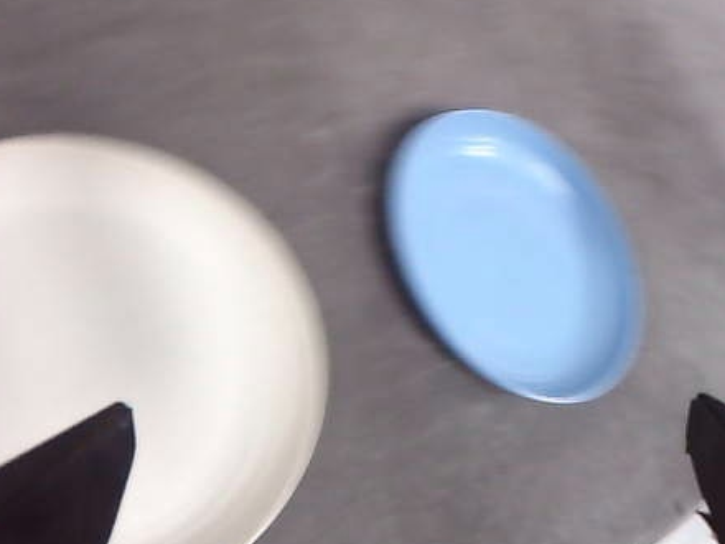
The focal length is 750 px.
(1) Which image direction, right or left, takes a centred tool toward the white plate located at <71, 355>?
Solution: Left
(2) If someone looks at a mirrored copy of this photo, which side, left or right, should they search for the white plate located at <71, 355>?
Solution: Right
(3) On which side should I place a label so it sits over the blue plate located at <513, 253>, right or left?
Solution: Right
